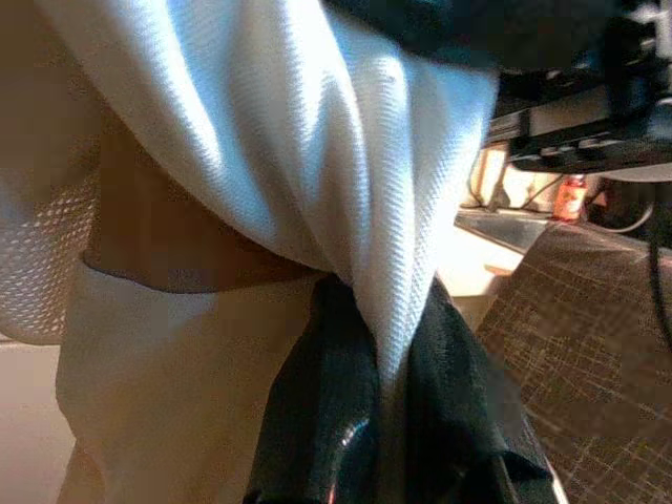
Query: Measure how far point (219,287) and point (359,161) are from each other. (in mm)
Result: 56 mm.
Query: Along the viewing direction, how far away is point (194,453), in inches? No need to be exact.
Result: 4 in.
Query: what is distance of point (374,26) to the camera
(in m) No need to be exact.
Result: 0.06 m.
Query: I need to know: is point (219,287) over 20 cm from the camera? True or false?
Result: False.
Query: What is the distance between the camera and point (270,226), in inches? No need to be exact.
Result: 3 in.
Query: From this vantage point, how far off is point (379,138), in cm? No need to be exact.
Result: 6 cm.
